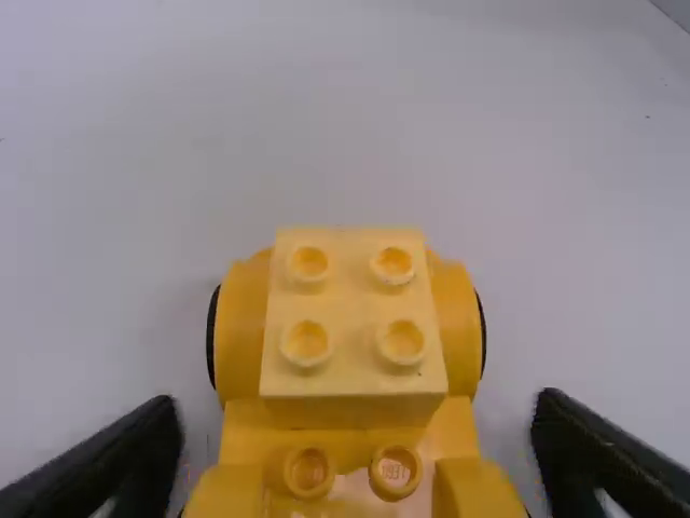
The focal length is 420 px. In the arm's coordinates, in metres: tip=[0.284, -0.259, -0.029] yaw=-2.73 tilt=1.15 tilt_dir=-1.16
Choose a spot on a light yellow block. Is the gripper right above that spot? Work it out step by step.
Light yellow block: pixel (353, 358)
Where the gripper would land: (356, 415)
Gap right in the image ≈ 0.000 m
Gap up in the image ≈ -0.001 m
Image right, in the arm's axes = (cos(yaw), sin(yaw)) = (cos(-2.73), sin(-2.73)) = (-0.916, -0.400)
Image up, in the arm's axes = (-sin(yaw), cos(yaw)) = (0.400, -0.916)
Move = gap right × image right + gap up × image up = 0.000 × (-0.916, -0.400) + (-0.001) × (0.400, -0.916) = (0.000, 0.001) m
New position = tip + move = (0.284, -0.259) + (0.000, 0.001) = (0.284, -0.258) m
Length of the move = √(0.000² + 0.001²) = 0.001 m
Lined up (within 0.02 m)? 0.001 < 0.02, so yes
